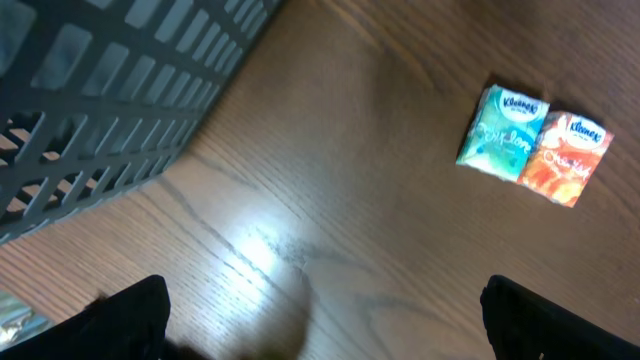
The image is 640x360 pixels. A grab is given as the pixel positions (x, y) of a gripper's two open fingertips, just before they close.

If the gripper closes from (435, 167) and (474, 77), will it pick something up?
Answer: No

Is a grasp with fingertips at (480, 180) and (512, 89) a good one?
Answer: Yes

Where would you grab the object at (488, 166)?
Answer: [[497, 187], [555, 108]]

